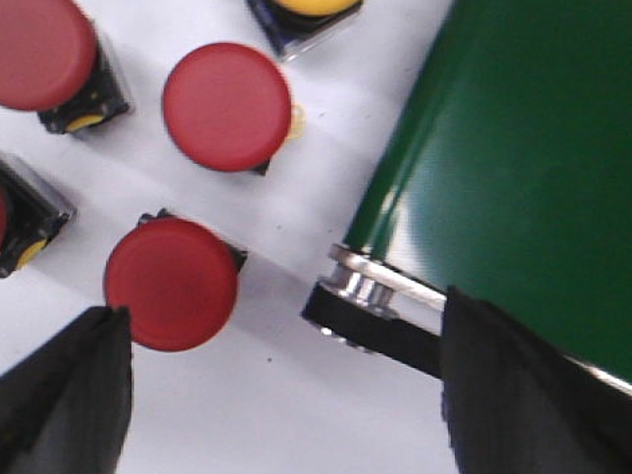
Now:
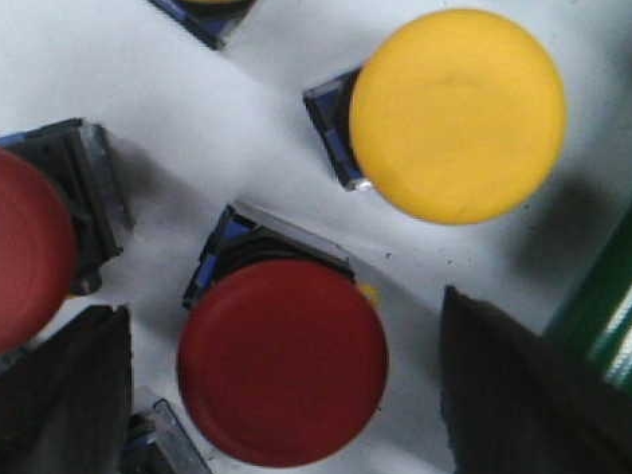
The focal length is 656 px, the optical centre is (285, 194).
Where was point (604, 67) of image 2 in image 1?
out of view
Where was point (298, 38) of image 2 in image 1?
out of view
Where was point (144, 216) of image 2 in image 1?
[142, 97]
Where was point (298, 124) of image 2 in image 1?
[245, 24]
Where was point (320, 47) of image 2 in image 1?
out of view
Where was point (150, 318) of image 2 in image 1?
[152, 171]
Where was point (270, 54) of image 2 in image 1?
out of view
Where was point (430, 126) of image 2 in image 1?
out of view
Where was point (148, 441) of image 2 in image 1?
hidden
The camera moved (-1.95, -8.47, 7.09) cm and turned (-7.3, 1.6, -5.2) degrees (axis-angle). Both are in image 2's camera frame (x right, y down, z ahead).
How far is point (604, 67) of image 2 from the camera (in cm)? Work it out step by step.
Same point in image 1: out of view, so can't triangulate
Depth by eye ~ 19.2 cm
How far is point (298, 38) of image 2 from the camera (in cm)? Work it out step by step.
Same point in image 1: out of view, so can't triangulate
Depth by eye ~ 18.5 cm
